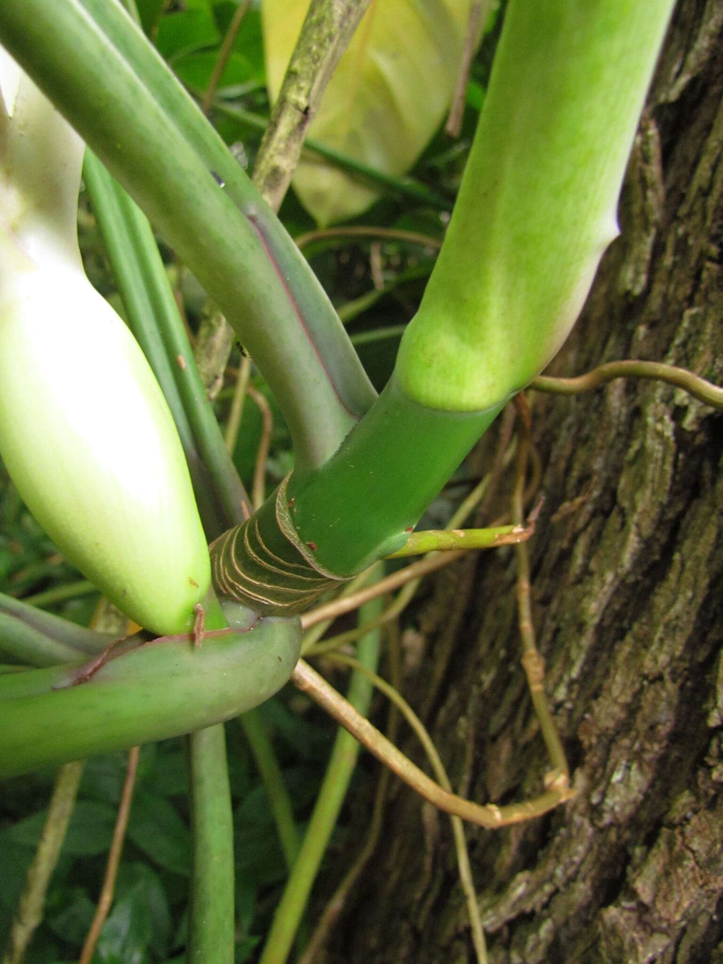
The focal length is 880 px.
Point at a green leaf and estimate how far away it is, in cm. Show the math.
Position in the image: (160, 832)
Edges: (135, 793), (187, 875)
Span in pixels = √((187 - 135)² + (875 - 793)²) = 97 px
True span ≈ 4.8 cm
Distance = focal length · true span / span in pixels = 880 · 4.8 / 97 = 43.5 cm
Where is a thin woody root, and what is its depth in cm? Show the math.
Position in the image: (526, 618)
Edges: (517, 398), (549, 789)
Span in pixels = √((549 - 517)² + (789 - 398)²) = 392 px
True span ≈ 15.2 cm
Distance = focal length · true span / span in pixels = 880 · 15.2 / 392 = 34.1 cm
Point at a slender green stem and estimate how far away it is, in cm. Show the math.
Position in the image: (167, 345)
Edges: (89, 151), (230, 525)
Span in pixels = √((230 - 89)² + (525 - 151)²) = 400 px
True span ≈ 12.7 cm
Distance = focal length · true span / span in pixels = 880 · 12.7 / 400 = 27.9 cm
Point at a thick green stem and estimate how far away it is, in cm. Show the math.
Position in the image: (346, 506)
Edges: (230, 596), (496, 408)
Span in pixels = √((496 - 230)² + (596 - 408)²) = 326 px
True span ≈ 8.3 cm
Distance = focal length · true span / span in pixels = 880 · 8.3 / 326 = 22.4 cm
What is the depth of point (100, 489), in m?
0.208
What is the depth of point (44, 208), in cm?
21.6
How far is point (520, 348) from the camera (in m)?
0.193
